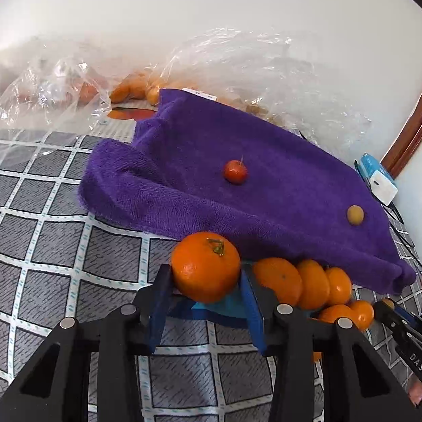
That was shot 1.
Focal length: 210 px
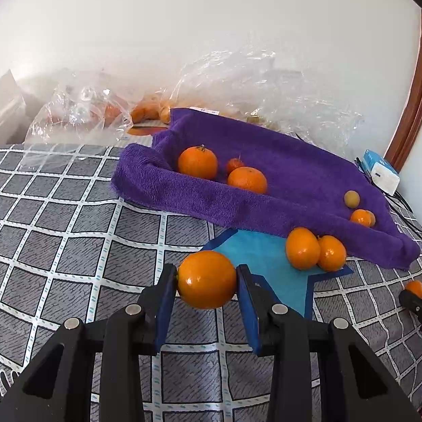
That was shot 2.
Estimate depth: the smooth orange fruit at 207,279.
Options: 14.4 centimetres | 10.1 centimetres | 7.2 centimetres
10.1 centimetres

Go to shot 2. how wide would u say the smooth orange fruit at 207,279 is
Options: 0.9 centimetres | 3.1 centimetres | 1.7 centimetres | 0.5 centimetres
3.1 centimetres

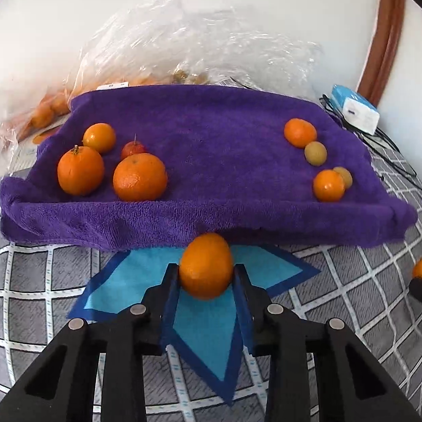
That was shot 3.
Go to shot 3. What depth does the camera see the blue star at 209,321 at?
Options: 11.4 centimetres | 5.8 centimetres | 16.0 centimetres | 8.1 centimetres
11.4 centimetres

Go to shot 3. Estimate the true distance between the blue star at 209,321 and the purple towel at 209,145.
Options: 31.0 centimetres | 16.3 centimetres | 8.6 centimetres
16.3 centimetres

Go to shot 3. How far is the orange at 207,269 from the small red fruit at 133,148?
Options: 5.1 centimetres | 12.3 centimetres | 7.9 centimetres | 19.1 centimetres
12.3 centimetres

